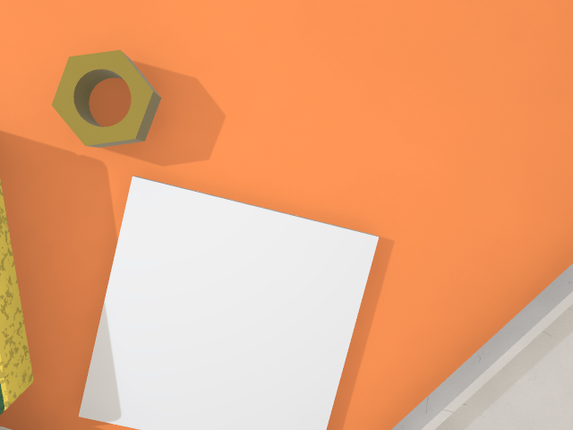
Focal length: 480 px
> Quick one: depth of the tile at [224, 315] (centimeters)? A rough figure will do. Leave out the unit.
20
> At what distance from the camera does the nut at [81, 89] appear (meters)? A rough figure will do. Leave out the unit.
0.18
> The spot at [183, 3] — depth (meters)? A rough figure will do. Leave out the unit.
0.19
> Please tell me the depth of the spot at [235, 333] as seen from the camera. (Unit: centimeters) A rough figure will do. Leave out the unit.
20
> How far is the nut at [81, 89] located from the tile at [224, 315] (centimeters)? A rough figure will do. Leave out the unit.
10
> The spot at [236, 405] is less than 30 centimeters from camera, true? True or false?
true
